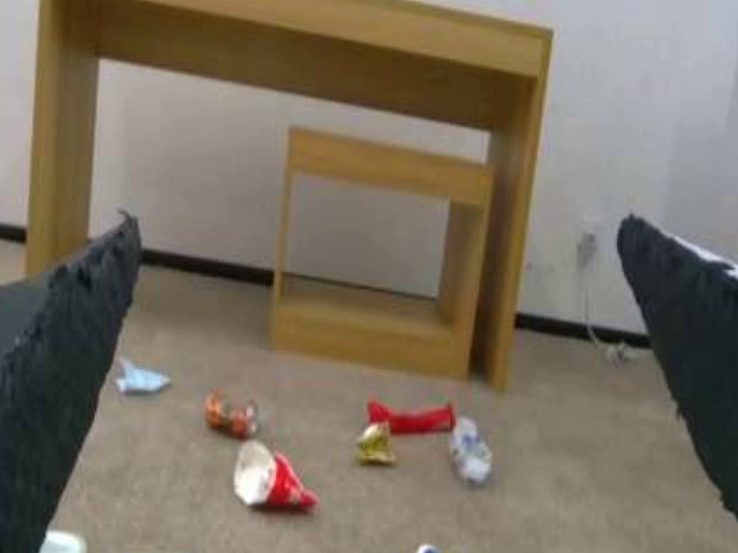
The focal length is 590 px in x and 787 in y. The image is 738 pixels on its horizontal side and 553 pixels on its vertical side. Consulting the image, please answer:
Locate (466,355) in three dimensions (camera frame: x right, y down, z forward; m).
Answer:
(0.268, 0.165, 1.672)

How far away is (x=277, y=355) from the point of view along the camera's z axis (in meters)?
1.603

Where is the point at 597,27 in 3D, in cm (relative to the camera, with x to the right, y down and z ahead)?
(83.1, -68.6, 217.0)

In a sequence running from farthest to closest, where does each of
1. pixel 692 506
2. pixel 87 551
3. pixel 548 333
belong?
1. pixel 548 333
2. pixel 692 506
3. pixel 87 551

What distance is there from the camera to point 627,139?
2.248 meters

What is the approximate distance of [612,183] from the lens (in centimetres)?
226.7

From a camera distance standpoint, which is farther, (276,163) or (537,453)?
(276,163)

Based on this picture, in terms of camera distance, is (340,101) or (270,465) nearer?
(270,465)

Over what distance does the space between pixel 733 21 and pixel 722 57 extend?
104 mm

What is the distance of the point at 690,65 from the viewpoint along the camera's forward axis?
7.316 ft

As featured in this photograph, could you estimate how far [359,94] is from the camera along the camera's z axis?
72.75 inches

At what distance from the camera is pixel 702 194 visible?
2.310 meters

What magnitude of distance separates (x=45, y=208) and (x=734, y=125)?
206.1 cm

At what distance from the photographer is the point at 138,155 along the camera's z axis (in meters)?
2.075

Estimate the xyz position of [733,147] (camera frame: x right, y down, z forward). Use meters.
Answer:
(1.140, -0.306, 1.889)

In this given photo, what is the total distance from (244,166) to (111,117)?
1.618ft

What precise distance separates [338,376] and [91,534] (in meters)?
0.771

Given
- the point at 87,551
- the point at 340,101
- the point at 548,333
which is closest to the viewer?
the point at 87,551

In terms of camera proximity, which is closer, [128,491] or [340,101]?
[128,491]

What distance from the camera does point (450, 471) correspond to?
1224mm

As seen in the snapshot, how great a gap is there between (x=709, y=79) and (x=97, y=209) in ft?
7.560

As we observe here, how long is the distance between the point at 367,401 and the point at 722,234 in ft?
4.167

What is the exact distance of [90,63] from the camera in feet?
5.621
